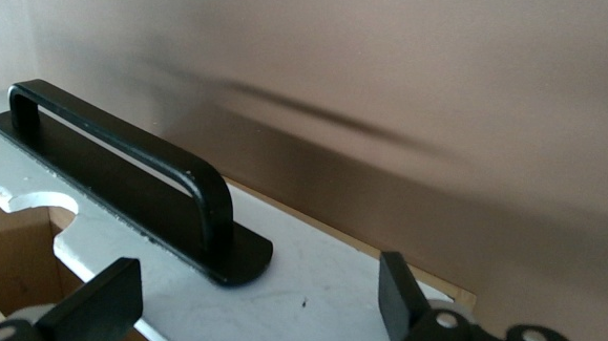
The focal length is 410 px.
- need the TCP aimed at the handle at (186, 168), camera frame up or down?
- Up.
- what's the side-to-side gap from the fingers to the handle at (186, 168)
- Left 1.1 in.
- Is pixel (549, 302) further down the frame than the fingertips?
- Yes.
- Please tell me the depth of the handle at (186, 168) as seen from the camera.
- 6.0 in.
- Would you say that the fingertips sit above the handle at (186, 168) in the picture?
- No.
